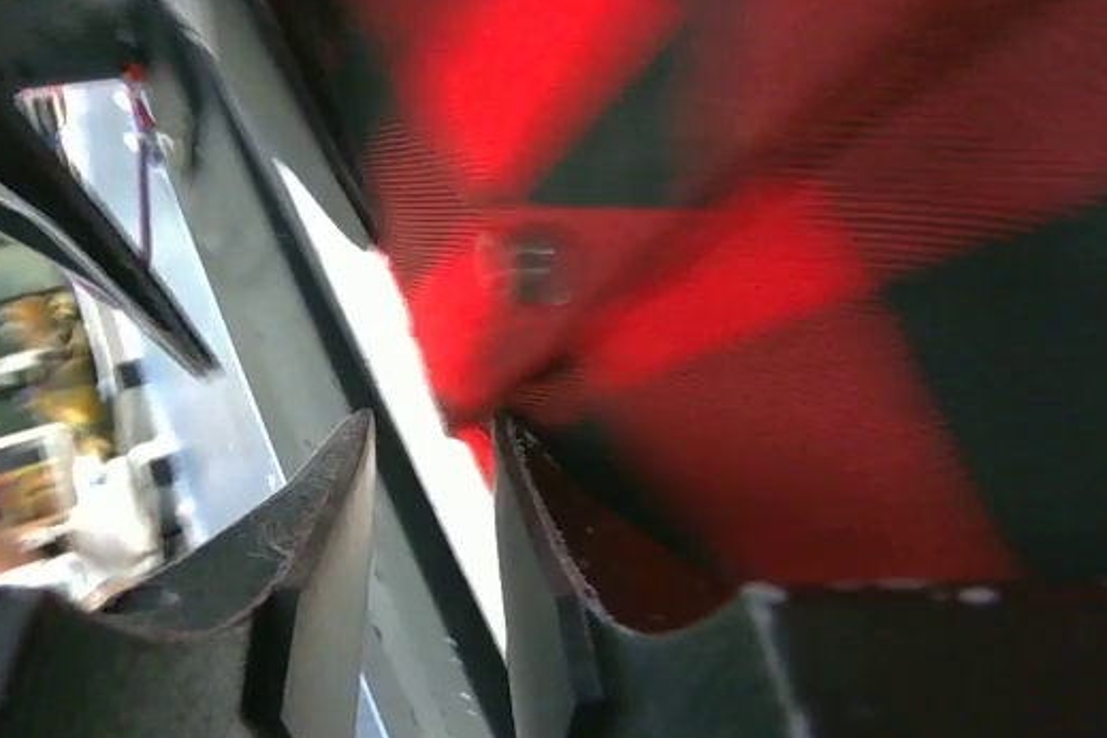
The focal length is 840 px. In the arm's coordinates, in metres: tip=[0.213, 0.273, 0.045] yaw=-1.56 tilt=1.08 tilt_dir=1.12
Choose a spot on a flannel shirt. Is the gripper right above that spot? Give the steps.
Flannel shirt: at (734, 105)
Going straight down, the gripper lands at: (458, 429)
Gap right in the image ≈ 0.047 m
Gap up in the image ≈ 0.066 m
Image right, in the arm's axes = (cos(yaw), sin(yaw)) = (cos(-1.56), sin(-1.56)) = (0.011, -1.000)
Image up, in the arm's axes = (-sin(yaw), cos(yaw)) = (1.000, 0.011)
Move = gap right × image right + gap up × image up = 0.047 × (0.011, -1.000) + 0.066 × (1.000, 0.011) = (0.067, -0.046) m
New position = tip + move = (0.213, 0.273) + (0.067, -0.046) = (0.280, 0.227) m
Length of the move = √(0.067² + (-0.046)²) = 0.081 m
Lined up (within 0.02 m)? 0.081 ≥ 0.02, so no
